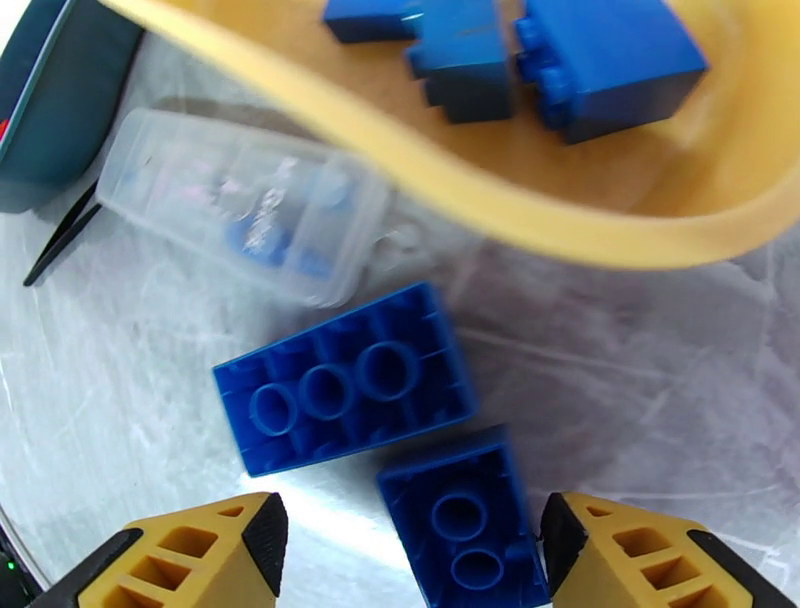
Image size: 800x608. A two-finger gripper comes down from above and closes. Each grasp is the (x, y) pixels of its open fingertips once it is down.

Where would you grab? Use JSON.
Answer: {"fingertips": [[343, 232], [364, 519]]}

